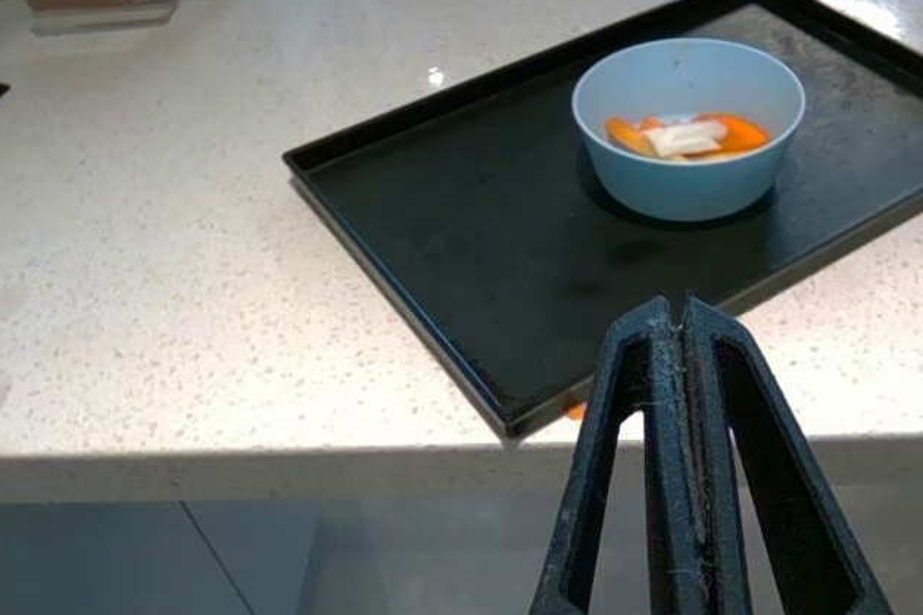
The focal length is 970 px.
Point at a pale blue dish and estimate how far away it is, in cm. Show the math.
Location: (669, 78)
Opposite edges: (580, 130), (795, 130)
Apparent size = 795 - 580 = 215 px
True size ≈ 11.7 cm
Depth = focal length * true size / apparent size = 970 * 11.7 / 215 = 52.8 cm
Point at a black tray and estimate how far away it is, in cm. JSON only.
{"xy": [452, 189], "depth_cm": 54.0}
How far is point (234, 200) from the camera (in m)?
0.549
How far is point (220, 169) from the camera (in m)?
0.569
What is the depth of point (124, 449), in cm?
43.0
